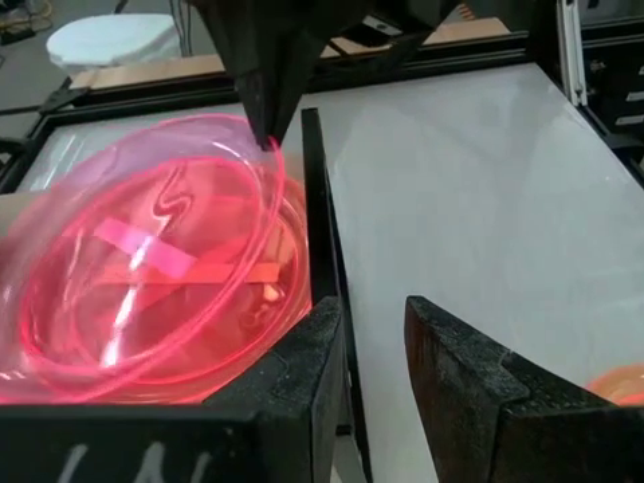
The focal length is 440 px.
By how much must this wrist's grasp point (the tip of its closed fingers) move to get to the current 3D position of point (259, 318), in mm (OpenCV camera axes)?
(-43, 17, 101)

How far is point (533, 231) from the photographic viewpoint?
0.416 m

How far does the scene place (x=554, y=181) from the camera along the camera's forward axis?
45.7cm

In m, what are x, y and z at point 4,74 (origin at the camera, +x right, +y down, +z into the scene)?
(-2.066, -1.088, 2.866)

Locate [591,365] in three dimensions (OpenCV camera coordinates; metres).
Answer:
(0.205, 0.095, 0.323)

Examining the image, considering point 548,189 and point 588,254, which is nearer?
point 588,254

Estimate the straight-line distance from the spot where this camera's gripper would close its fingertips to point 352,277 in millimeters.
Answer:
301

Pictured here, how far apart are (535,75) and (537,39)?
59 millimetres

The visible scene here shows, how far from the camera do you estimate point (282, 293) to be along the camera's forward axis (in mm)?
217

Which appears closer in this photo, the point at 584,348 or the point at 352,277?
the point at 584,348

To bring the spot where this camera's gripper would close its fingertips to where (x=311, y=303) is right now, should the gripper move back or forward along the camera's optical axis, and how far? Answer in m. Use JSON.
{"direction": "forward", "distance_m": 0.070}

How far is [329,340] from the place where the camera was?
0.263 feet

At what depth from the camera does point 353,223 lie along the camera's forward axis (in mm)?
455

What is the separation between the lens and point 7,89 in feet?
8.939

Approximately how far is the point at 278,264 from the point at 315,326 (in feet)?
0.480

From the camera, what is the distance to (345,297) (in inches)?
15.36

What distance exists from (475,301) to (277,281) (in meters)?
0.219

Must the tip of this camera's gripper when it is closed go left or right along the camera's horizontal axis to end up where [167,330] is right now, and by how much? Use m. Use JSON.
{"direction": "left", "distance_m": 0.089}

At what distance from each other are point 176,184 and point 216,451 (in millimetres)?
258

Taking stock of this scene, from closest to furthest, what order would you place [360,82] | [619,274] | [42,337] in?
[42,337] < [619,274] < [360,82]

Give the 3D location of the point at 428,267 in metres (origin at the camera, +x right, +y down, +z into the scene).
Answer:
(0.100, 0.024, 0.404)

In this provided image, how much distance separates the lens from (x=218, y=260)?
0.800 feet

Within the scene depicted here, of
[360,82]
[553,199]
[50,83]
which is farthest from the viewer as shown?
[50,83]

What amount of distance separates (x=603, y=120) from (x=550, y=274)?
472 millimetres

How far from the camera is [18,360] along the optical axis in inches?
7.94

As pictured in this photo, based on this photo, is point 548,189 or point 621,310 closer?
point 621,310

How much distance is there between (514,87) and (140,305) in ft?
1.842
